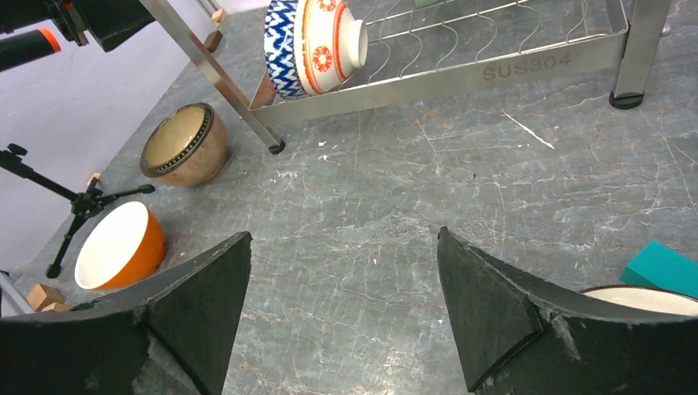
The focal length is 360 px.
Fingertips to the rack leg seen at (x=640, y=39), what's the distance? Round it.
Close to 27 cm.
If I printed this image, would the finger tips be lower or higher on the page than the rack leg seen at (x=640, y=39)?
The finger tips are lower in the image.
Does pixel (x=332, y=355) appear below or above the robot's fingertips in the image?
In the image, pixel (x=332, y=355) is below the robot's fingertips.
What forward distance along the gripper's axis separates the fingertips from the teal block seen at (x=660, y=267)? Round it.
I'd say 2 cm.
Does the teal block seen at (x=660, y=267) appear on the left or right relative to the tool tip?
Right.
